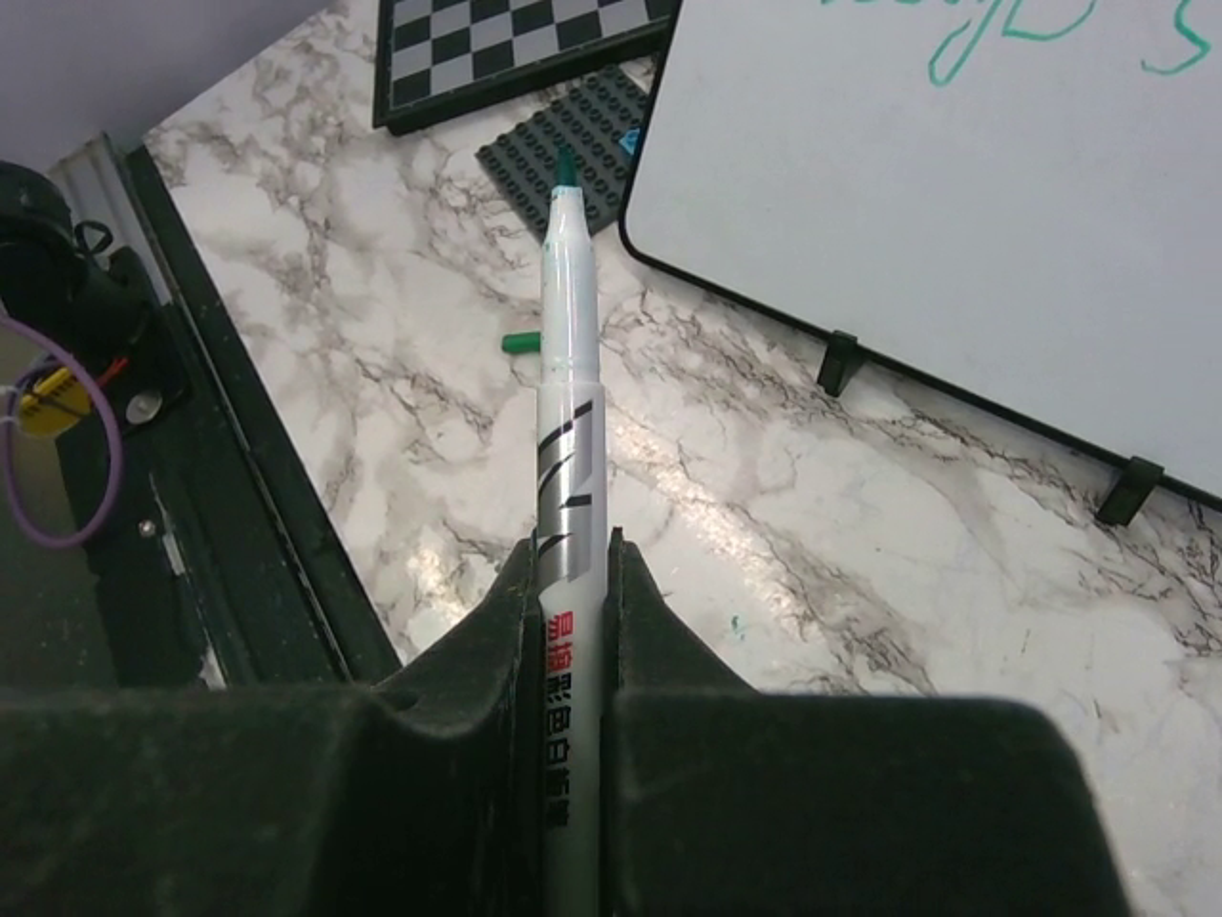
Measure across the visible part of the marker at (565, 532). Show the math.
Physical size ≈ 1.0 cm
Edge pixels: (537, 532), (608, 532)
Size in the image = 608 − 537 = 71 px
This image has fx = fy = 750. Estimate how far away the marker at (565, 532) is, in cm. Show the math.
Depth = focal length × physical size / size in the image = 750 × 1.0 / 71 = 10.6 cm
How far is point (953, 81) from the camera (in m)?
0.338
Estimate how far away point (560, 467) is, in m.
0.105
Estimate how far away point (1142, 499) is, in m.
0.322
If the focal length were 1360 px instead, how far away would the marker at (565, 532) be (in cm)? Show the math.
Depth = focal length × physical size / size in the image = 1360 × 1.0 / 71 = 19.2 cm
